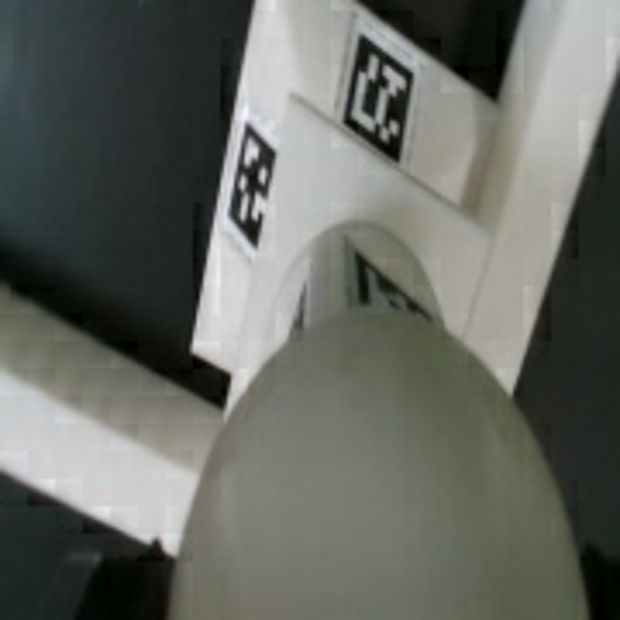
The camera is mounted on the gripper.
- Depth to point column 514, row 63, please. [inches]
- Close to 7 inches.
- Estimate the distance that separates point column 370, row 132 and point column 60, row 442. [inches]
- Somewhere around 4 inches.
- What is the Euclidean distance between point column 149, row 118 and point column 514, row 63? [inches]
- Somewhere around 5 inches.
- Next, the distance between point column 483, row 139 and point column 74, row 180. [inches]
- They're about 6 inches apart.
- From where this photo was taken, how far away is point column 12, row 304? [inches]
- I'd say 8 inches.
- Checking: how far is point column 60, row 442 from my camera right now? [inches]
- I'd say 7 inches.
- Estimate the camera's range to point column 483, row 139. [inches]
- Close to 7 inches.
- What's the range from the camera to point column 74, row 180? [inches]
- That's 8 inches.
